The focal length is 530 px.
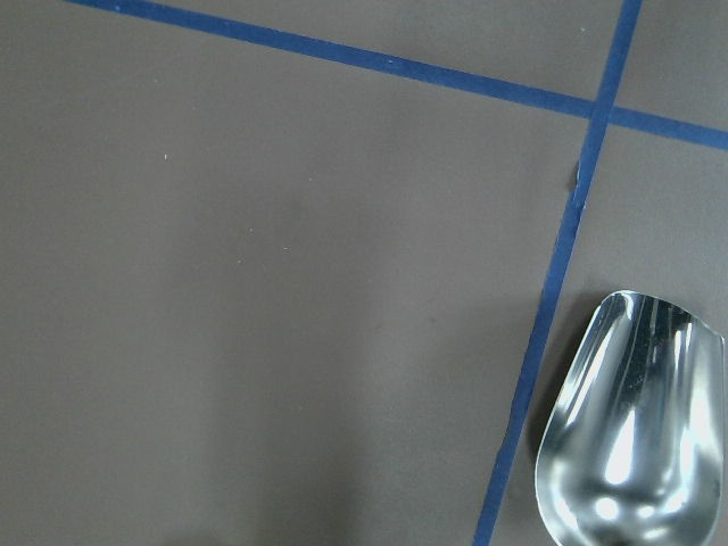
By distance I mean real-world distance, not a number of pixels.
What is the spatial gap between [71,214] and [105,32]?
110 millimetres

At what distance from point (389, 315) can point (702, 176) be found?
7.61 inches

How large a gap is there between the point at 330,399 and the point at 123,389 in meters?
0.13

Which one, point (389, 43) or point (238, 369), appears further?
point (238, 369)

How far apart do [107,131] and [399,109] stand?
175 mm

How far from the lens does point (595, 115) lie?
296mm

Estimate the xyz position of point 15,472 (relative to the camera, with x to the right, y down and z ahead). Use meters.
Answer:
(-0.225, 0.130, 0.337)

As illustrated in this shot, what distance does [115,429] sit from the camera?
0.33 metres

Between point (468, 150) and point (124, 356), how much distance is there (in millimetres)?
242

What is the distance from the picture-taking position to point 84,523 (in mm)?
337

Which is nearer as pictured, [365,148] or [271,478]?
[365,148]

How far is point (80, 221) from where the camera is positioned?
0.32 m

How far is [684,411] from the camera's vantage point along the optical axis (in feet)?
0.97

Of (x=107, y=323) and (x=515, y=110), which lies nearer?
(x=515, y=110)

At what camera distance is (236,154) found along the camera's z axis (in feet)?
1.02

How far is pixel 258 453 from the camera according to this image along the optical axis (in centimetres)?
32.5

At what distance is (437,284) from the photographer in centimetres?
31.0

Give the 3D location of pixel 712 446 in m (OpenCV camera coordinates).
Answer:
(0.196, 0.099, 0.296)

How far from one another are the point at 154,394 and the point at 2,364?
0.327 feet

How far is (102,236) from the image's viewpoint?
32.0cm

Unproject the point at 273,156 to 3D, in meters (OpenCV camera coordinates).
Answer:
(-0.054, -0.068, 0.310)
